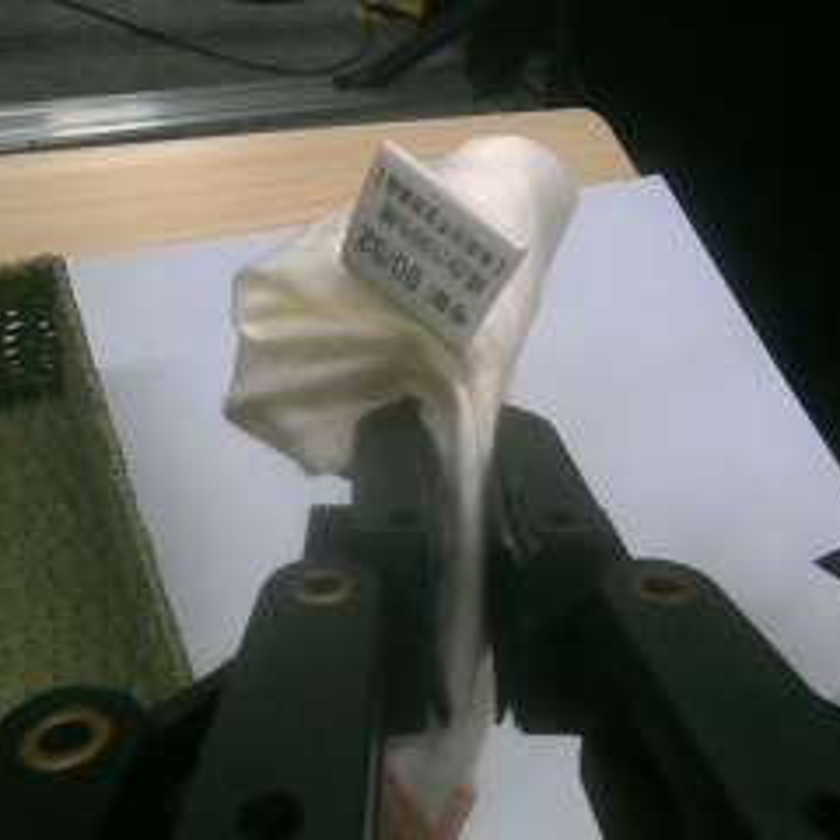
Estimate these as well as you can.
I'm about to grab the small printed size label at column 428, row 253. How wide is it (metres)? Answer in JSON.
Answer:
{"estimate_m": 0.02}
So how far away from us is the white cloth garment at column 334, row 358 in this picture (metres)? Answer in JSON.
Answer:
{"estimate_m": 0.11}
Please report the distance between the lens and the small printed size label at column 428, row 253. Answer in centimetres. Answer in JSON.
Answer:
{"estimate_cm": 9}
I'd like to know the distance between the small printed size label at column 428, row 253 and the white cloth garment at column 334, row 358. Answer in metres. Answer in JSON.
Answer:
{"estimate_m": 0.02}
